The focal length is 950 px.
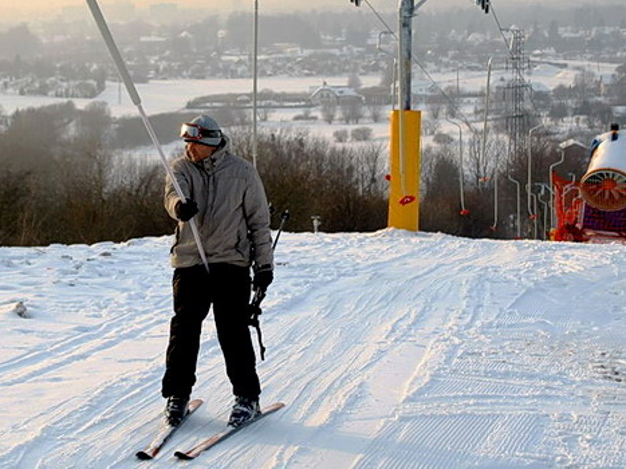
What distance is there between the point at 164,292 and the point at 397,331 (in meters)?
3.07

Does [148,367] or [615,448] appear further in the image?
[148,367]

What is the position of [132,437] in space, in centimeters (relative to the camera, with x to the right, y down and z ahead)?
(-112, 126, 586)

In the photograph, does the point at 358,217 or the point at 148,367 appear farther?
the point at 358,217

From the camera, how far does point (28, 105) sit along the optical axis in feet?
236

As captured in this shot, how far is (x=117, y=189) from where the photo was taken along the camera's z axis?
45825 mm

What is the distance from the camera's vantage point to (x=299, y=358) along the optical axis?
7985mm

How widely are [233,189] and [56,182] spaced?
45.0m

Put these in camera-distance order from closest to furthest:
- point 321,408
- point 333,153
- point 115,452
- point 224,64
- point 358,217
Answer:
point 115,452 → point 321,408 → point 358,217 → point 333,153 → point 224,64

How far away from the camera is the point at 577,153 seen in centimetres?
6768

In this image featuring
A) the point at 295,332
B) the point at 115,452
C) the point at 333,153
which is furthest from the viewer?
the point at 333,153

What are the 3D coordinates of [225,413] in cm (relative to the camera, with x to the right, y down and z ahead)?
(-59, 121, 641)

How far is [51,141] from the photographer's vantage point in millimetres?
57330

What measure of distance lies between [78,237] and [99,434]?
99.2 feet

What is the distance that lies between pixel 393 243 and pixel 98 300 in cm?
621

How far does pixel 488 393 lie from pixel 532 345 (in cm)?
178

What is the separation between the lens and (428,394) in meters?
6.91

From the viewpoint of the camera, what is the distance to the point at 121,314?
9.68 meters

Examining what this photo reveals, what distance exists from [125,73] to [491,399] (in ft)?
11.1

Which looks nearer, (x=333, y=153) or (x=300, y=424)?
(x=300, y=424)

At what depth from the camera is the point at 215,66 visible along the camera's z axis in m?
73.4

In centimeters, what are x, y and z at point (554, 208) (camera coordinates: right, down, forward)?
(670, -73, 2670)

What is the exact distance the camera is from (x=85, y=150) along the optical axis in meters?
55.0
